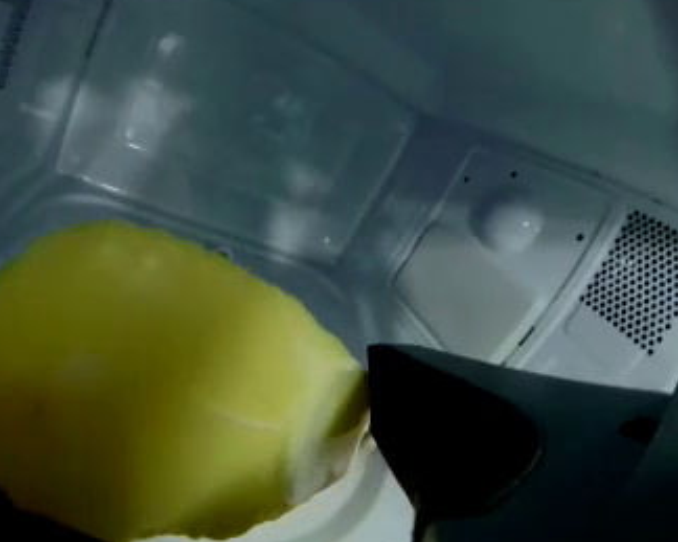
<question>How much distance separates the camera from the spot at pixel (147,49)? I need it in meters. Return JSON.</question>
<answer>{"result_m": 0.156}</answer>
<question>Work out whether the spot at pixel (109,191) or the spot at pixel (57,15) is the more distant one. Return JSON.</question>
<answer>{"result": "spot at pixel (109,191)"}</answer>
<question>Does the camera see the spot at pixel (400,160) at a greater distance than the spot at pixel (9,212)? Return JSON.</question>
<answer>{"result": true}</answer>
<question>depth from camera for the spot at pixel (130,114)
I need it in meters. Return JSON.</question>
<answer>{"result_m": 0.179}</answer>
